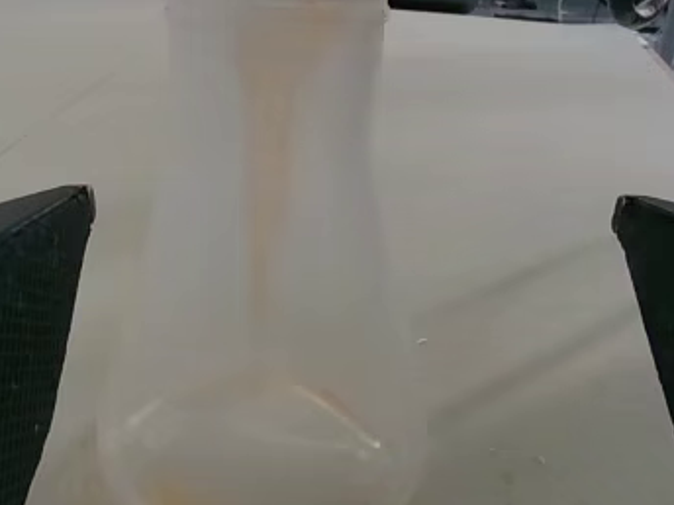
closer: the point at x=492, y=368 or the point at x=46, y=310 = the point at x=46, y=310
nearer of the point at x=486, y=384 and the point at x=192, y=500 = the point at x=192, y=500
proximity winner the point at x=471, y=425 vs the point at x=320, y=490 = the point at x=320, y=490
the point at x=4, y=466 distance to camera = 7.3 centimetres
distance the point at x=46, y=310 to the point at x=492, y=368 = 19.3 centimetres
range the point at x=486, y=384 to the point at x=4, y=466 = 19.2 centimetres
